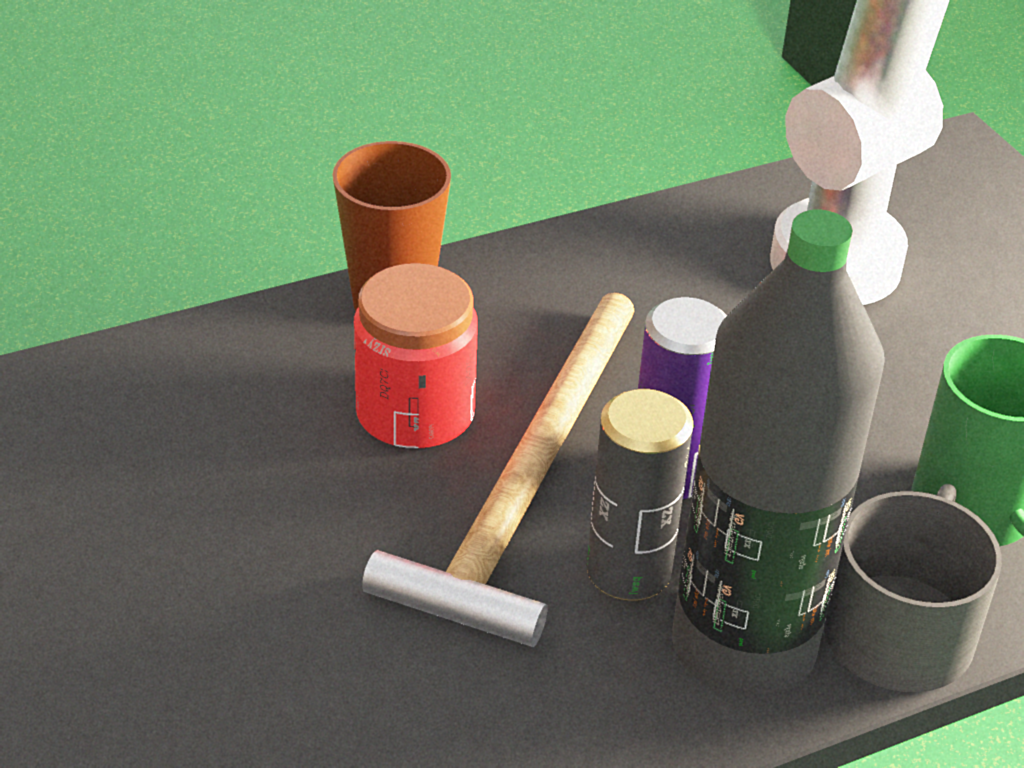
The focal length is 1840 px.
[request] The can at (638, 493) or the cup at (390, 227), which one's closer?
[reply] can
[request] Is the bottle at (777, 468) at a shallower depth than the jar at (415, 355)?
[reply] Yep
[request] Tell me: the surface at (958, 541) or the surface at (326, 137), which is nearer the camera?
[reply] surface at (958, 541)
